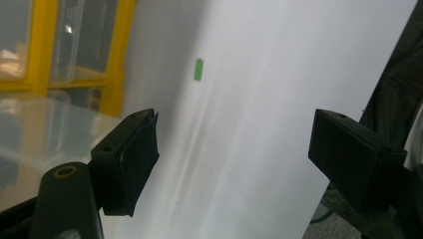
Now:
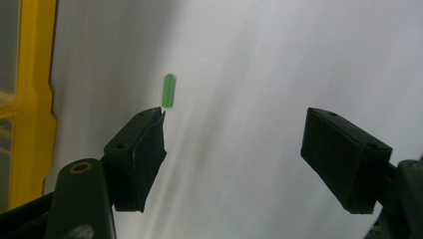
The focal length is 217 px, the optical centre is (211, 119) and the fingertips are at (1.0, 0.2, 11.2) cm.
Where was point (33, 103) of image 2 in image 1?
[114, 79]
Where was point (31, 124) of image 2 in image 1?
[111, 94]
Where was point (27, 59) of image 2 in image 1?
[114, 50]
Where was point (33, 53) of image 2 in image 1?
[118, 47]
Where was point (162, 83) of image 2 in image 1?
[194, 64]
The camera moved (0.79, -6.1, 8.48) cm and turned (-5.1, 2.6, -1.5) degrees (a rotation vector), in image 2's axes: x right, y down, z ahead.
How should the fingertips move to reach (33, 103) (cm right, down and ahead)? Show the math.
Same point in image 1: (114, 79)
Lens distortion: small
Without the rotation = (114, 79) rotated by (5.1, -2.6, 1.5) degrees = (101, 55)
Disparity in x = 101 - 33 = 68 px
Pixels from centre = 101 - 211 = -110 px
Depth = (focal length × move right - pixels from centre × move ahead) / disparity = (217 × 0.79 - (-110) × 8.48) / 68 = (171.43 - (-932.8)) / 68 = 1104.23 / 68 = 16.2 cm
Right of the camera ≈ -13.4 cm
Down from the camera ≈ -1.3 cm
From the fingertips = (right, down, depth) - fingertips = (-13.4, -1.3, 16.2) - (1.0, 0.2, 11.2) = (-14.4, -1.5, 5.0) cm
Between the fingers? no
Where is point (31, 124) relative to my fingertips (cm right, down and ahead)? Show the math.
Same point in image 1: (111, 94)
Lens distortion: small
Without the rotation = (111, 94) rotated by (5.1, -2.6, 1.5) degrees = (98, 71)
Disparity in x = 98 - 31 = 67 px
Pixels from centre = 98 - 211 = -113 px
Depth = (focal length × move right - pixels from centre × move ahead) / disparity = (217 × 0.79 - (-113) × 8.48) / 67 = (171.43 - (-958.24)) / 67 = 1129.67 / 67 = 16.9 cm
Right of the camera ≈ -14.2 cm
Down from the camera ≈ 0.4 cm
From the fingertips = (right, down, depth) - fingertips = (-14.2, 0.4, 16.9) - (1.0, 0.2, 11.2) = (-15.2, 0.2, 5.7) cm
Between the fingers? no
